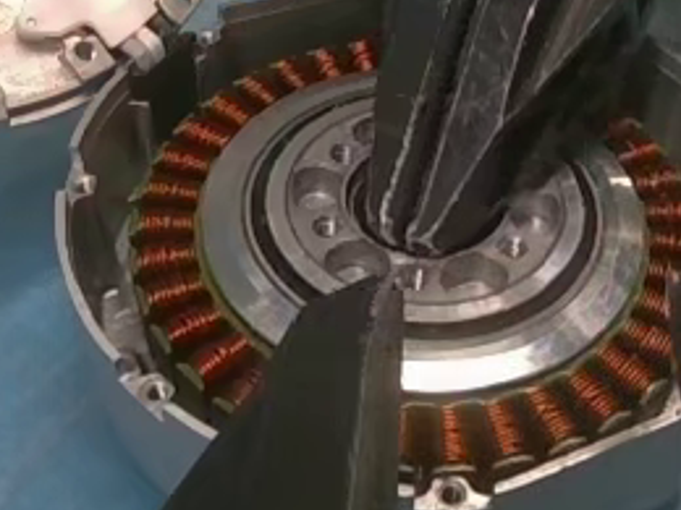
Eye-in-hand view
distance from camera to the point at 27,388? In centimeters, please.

16.0 centimeters

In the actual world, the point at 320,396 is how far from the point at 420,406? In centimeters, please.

4.6 centimeters

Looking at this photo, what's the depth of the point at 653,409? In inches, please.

4.7 inches

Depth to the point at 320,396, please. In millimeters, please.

74 millimeters

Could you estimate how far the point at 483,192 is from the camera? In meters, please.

0.126 meters

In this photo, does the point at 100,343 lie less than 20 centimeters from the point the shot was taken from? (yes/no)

yes

